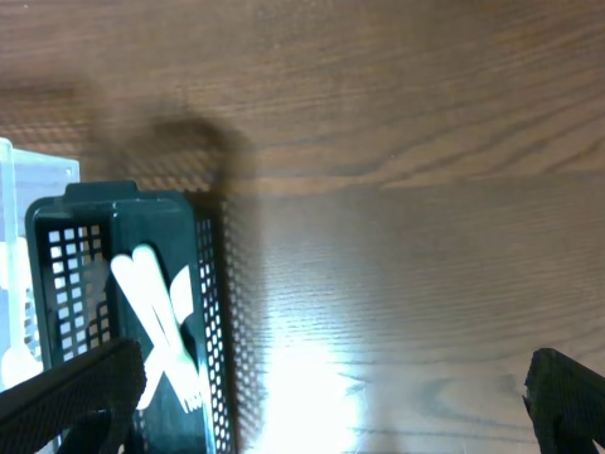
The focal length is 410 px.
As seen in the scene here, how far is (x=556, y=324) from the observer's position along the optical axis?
13.90 inches

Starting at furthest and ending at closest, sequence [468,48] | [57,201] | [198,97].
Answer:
[198,97] > [468,48] > [57,201]

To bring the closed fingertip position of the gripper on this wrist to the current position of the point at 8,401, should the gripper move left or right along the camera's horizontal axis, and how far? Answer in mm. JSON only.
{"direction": "left", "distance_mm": 54}

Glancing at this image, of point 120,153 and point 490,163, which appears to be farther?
point 120,153

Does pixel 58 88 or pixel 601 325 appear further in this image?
pixel 58 88

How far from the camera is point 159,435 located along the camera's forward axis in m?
0.407

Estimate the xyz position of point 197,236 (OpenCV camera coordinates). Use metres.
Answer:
(-0.081, 0.007, 0.324)

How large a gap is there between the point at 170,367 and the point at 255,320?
0.089 meters

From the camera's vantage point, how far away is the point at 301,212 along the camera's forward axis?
1.233 ft

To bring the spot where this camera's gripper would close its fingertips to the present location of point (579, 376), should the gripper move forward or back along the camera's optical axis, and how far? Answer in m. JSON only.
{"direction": "back", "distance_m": 0.021}

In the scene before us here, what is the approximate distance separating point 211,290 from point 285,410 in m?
0.143

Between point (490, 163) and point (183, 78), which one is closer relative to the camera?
point (490, 163)

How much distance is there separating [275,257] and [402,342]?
14.2 centimetres

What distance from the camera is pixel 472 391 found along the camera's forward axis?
0.370 meters

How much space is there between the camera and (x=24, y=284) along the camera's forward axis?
1.086 ft

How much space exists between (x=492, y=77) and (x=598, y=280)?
20.3 centimetres

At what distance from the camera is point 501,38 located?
0.337 meters

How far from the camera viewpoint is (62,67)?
1.294ft

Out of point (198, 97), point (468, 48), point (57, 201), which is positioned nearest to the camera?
point (57, 201)

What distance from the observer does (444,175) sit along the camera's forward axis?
35.5 centimetres

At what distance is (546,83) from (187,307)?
1.230ft

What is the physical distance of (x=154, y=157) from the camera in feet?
1.279

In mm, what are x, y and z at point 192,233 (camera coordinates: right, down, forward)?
(-82, 5, 315)

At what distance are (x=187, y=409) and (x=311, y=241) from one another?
0.200 meters

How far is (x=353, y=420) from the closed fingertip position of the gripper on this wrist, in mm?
333

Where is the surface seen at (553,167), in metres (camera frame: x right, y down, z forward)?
(0.220, -0.052, 0.341)

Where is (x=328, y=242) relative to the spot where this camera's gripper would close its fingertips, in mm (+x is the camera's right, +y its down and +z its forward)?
(18, -20, 280)
